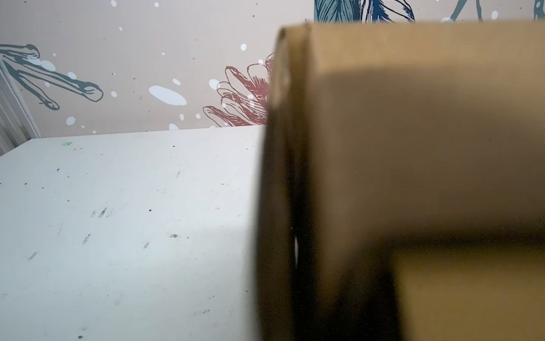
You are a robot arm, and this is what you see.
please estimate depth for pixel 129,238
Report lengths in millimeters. Close to 253 millimeters.
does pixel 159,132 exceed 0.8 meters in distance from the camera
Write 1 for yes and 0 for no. 0
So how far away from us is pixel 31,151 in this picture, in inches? It's 17.1 inches away.
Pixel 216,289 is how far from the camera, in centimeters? It's roughly 19.9 centimeters from the lens.
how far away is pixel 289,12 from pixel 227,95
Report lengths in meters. Straight line: 0.179 meters.
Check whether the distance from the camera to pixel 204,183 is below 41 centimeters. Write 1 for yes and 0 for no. 1
